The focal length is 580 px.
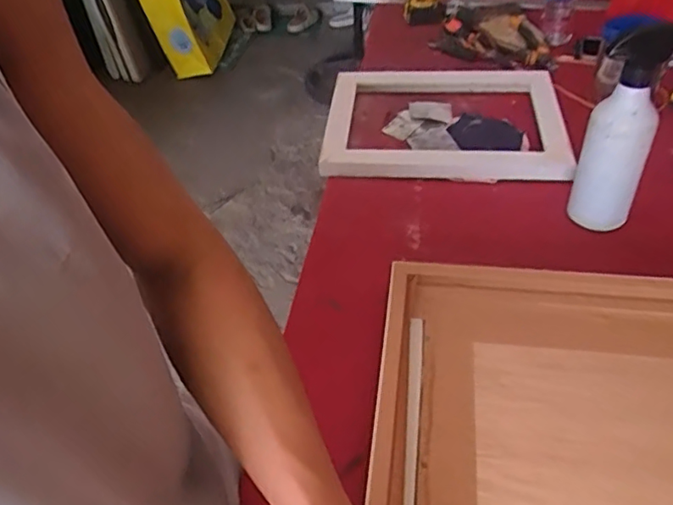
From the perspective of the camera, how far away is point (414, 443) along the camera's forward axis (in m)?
0.500

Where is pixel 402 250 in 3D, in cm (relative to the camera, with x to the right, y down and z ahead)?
(8.1, -0.3, 70.9)

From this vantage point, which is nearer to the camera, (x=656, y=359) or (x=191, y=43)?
(x=656, y=359)

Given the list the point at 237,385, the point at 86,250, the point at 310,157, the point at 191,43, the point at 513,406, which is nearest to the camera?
the point at 86,250

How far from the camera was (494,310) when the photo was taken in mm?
607

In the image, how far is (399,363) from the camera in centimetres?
55.1

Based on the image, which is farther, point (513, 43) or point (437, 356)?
point (513, 43)

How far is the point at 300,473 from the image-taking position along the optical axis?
1.159 feet

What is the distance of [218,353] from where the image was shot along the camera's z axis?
36.0 centimetres

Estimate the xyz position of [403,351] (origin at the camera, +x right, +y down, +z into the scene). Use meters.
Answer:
(0.065, 0.097, 0.564)

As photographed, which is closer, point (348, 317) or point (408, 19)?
point (348, 317)

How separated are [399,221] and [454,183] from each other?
0.127m

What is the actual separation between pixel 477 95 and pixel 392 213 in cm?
30.7

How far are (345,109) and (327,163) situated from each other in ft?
0.493

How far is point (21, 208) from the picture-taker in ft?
0.711

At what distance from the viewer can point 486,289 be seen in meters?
0.622

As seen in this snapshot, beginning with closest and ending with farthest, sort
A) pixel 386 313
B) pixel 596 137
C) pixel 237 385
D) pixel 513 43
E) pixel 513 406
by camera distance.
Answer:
pixel 237 385
pixel 513 406
pixel 386 313
pixel 596 137
pixel 513 43

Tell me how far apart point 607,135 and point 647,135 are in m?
0.043

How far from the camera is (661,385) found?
1.741 ft

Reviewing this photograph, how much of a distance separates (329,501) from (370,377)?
19.8cm

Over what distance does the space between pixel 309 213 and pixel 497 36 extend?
0.969 metres

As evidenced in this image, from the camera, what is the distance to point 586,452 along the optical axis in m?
0.492

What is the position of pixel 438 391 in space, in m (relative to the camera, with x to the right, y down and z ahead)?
(0.096, 0.130, 0.539)
